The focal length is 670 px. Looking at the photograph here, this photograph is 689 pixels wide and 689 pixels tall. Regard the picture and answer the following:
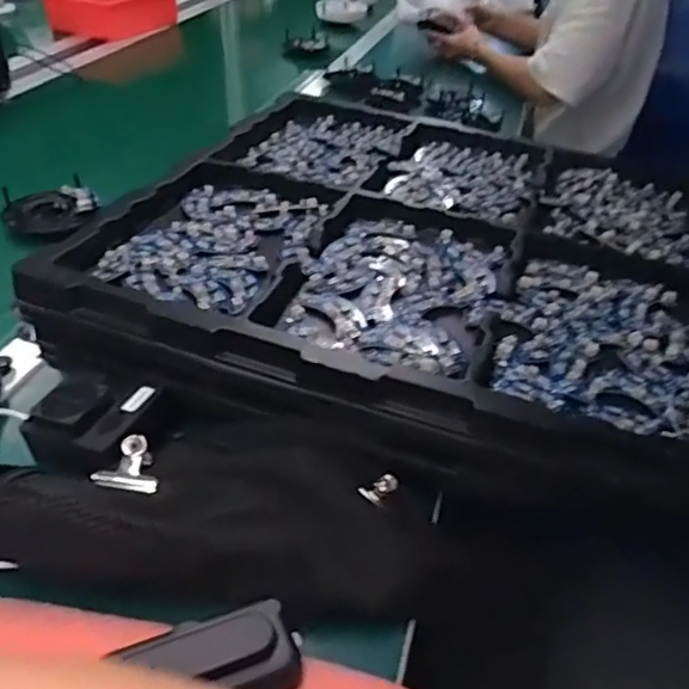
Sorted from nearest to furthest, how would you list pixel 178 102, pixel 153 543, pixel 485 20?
pixel 153 543, pixel 485 20, pixel 178 102

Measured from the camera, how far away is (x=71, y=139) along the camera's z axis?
134.7 centimetres

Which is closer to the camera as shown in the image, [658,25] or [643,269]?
[643,269]

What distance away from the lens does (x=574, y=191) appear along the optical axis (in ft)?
2.417

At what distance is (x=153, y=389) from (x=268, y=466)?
0.120 m

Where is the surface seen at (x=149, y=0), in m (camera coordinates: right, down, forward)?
(-0.423, -0.749, 1.478)

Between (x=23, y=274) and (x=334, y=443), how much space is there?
261 millimetres

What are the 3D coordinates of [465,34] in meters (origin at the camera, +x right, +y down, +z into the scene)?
(0.250, -0.642, 1.380)

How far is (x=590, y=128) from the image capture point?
1.383 meters

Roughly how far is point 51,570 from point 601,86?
1300 millimetres

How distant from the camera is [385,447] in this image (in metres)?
0.452

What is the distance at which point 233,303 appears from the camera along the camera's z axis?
1.692 feet

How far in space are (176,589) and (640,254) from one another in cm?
50.5

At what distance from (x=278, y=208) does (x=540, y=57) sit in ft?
2.593

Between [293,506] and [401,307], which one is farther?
[401,307]

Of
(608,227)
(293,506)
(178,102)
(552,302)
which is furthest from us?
(178,102)

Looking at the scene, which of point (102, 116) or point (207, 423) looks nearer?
point (207, 423)

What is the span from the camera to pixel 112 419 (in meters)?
0.471

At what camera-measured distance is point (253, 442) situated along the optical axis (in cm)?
47.6

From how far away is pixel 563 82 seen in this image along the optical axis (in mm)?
1194

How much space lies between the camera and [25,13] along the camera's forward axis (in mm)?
1608

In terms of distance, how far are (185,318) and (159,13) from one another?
1.290 metres

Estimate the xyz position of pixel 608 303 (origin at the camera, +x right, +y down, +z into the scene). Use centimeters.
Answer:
(22.0, -3.4, 54.8)
